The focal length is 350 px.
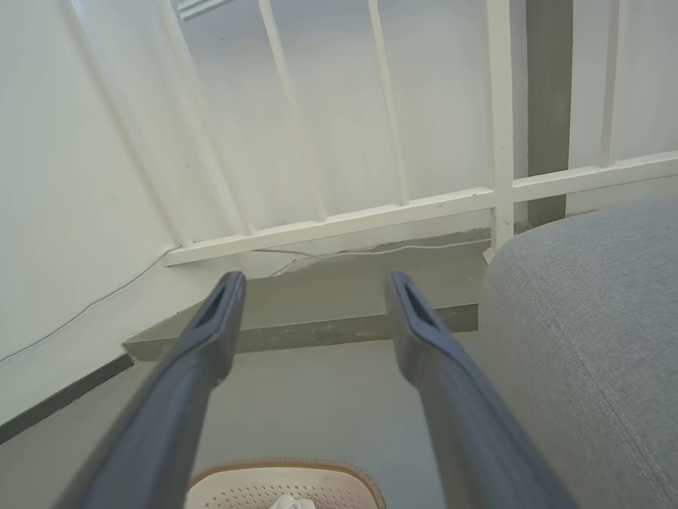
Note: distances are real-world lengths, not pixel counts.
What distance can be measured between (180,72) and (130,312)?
0.65 m

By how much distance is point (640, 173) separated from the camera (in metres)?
0.70

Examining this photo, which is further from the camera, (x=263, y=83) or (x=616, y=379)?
(x=263, y=83)

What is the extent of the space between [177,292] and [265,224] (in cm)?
32.4

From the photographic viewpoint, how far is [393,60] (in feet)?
2.82

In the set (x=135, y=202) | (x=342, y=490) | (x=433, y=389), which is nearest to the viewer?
(x=433, y=389)

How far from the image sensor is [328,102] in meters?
0.92

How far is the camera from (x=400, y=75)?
2.877 feet

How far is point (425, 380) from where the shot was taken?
8.2cm

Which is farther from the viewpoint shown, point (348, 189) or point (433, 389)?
point (348, 189)

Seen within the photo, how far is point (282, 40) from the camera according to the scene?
0.85 metres

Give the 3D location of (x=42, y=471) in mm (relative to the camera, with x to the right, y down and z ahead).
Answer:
(-640, 472, 657)

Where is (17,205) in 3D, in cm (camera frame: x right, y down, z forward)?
(-71.4, -11.0, 67.7)

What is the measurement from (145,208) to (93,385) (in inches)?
19.92

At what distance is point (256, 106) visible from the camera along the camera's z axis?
0.94 meters

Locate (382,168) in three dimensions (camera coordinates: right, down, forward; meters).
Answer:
(0.120, -0.242, 0.995)

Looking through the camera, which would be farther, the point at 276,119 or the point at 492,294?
the point at 276,119

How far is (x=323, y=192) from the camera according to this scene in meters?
1.04

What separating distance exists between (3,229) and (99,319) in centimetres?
30.7

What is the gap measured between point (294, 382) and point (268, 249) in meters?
0.42

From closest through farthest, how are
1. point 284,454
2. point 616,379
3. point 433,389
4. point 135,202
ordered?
1. point 433,389
2. point 616,379
3. point 284,454
4. point 135,202

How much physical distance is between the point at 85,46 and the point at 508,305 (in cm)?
96.1

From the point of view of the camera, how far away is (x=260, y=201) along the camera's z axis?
107.4 cm
